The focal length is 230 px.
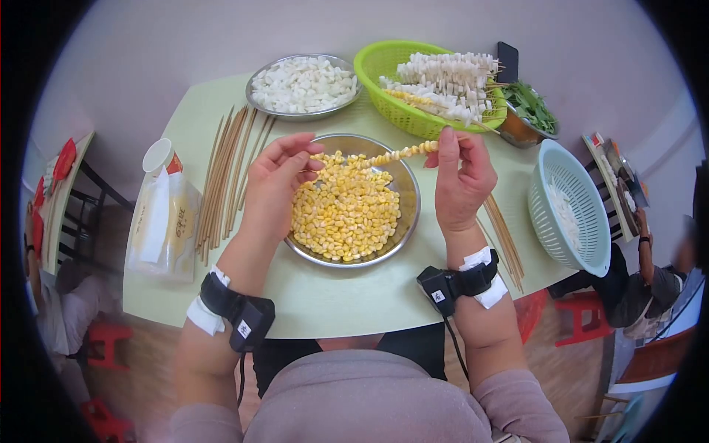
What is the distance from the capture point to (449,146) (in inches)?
7.76

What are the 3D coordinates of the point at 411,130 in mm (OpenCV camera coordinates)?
(81, -157, 385)

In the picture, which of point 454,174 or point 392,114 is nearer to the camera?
point 454,174

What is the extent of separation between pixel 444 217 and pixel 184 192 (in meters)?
0.342

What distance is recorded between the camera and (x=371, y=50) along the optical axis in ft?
1.264

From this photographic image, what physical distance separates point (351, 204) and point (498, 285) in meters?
0.230

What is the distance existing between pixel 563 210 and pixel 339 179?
496 millimetres

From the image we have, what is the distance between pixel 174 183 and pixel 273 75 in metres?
0.325

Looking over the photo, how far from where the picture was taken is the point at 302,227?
0.975 feet

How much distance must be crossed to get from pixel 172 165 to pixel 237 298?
0.268 meters

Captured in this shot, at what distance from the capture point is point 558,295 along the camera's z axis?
3.645ft

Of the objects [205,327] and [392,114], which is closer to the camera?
[205,327]

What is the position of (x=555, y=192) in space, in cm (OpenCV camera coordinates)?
(44.1, -5.8, 39.3)

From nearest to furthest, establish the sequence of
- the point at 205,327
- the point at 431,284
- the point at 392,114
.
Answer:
the point at 205,327 < the point at 431,284 < the point at 392,114

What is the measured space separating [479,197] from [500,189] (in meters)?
0.280

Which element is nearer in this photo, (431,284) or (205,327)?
(205,327)

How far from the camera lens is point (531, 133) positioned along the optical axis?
17.07 inches

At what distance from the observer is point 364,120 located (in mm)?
419

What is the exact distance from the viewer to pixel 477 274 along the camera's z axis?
0.813 ft

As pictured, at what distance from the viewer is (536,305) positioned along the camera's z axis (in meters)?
0.933

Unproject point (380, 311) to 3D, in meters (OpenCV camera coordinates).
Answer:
(0.018, 0.126, 0.286)

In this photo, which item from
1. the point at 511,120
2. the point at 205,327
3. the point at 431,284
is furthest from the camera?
the point at 511,120

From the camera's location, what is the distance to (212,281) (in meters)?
0.189
